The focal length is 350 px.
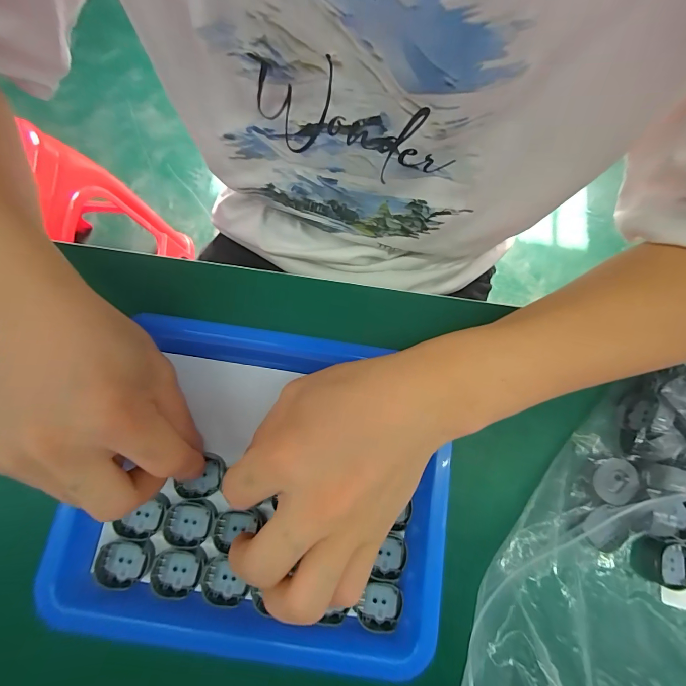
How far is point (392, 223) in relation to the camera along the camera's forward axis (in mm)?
306

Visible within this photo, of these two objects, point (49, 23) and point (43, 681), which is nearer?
point (49, 23)

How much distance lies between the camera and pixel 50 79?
9.97 inches

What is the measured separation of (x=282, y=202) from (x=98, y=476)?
25.8 cm

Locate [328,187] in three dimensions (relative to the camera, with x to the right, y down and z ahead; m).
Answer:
(-0.013, -0.131, 0.298)

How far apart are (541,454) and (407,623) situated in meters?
0.14

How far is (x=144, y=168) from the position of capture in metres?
1.06

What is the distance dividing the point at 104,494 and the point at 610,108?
1.023ft

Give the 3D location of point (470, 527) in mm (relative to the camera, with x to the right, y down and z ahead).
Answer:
(82, 118, 226)

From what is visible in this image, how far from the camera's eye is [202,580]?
0.20 metres

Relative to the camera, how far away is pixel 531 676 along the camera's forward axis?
18.4 centimetres

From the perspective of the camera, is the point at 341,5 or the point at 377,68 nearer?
the point at 341,5

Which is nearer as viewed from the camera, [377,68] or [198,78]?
[377,68]

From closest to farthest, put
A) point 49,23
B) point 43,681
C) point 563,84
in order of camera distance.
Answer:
point 563,84 → point 49,23 → point 43,681

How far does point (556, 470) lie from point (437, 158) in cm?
22.3

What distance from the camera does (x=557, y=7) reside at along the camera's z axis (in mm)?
150

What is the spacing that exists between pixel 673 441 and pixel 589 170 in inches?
6.68

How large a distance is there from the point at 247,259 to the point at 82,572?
0.34 m

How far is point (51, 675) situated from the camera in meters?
0.55

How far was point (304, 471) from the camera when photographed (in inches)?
5.82

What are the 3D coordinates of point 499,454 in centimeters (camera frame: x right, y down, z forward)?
(11.0, 7.8, 24.7)

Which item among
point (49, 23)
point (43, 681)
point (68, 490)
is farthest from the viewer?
point (43, 681)

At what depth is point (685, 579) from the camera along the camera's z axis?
8.33 inches
